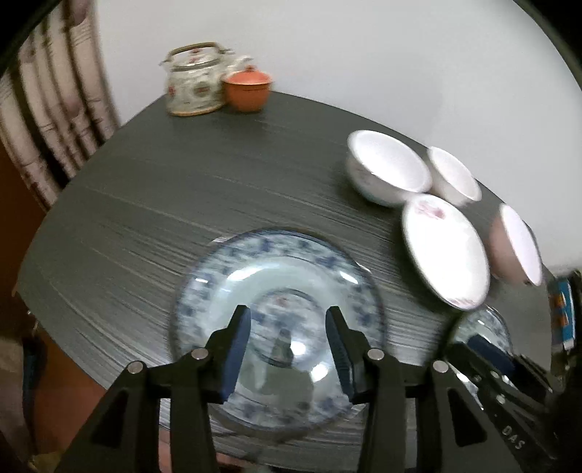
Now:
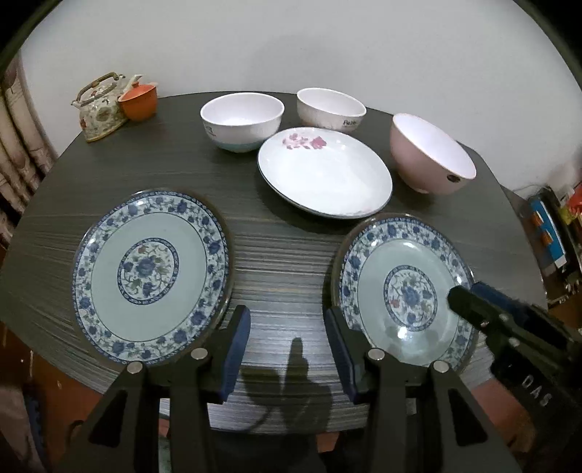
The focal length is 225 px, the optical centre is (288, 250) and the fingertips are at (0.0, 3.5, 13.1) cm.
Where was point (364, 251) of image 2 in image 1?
[462, 336]
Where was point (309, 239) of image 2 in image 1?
[427, 317]
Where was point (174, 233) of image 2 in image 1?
[320, 290]
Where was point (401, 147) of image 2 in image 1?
[499, 238]
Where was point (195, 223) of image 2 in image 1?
[347, 287]
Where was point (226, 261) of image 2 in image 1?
[381, 339]
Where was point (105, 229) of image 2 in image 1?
[224, 259]
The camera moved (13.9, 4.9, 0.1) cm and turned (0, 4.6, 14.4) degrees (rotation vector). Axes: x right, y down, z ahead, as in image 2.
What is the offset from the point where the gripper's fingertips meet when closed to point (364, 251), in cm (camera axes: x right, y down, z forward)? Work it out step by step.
Same point in image 1: (462, 336)
Lens distortion: too large to triangulate
Depth ≈ 21.6 cm
Right of the camera ≈ 7.6 cm
Down from the camera ≈ 0.1 cm
Offset = (right, down, depth) − fingertips = (7.6, 0.1, 21.6) − (0.0, 3.5, 13.1) = (7.6, -3.4, 8.5) cm
Would closing now pinch that exact spot? no
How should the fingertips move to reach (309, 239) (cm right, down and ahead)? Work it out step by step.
Same point in image 1: (427, 317)
Lens distortion: too large to triangulate
Depth ≈ 22.7 cm
Right of the camera = (x − centre x) × depth ÷ focal length = (309 − 288) × 22.7 ÷ 225 = 2.1 cm
Down from the camera = (y − centre y) × depth ÷ focal length = (239 − 250) × 22.7 ÷ 225 = -1.1 cm
Offset = (right, down, depth) − fingertips = (2.1, -1.1, 22.7) − (0.0, 3.5, 13.1) = (2.1, -4.6, 9.6) cm
Would closing now pinch that exact spot? no
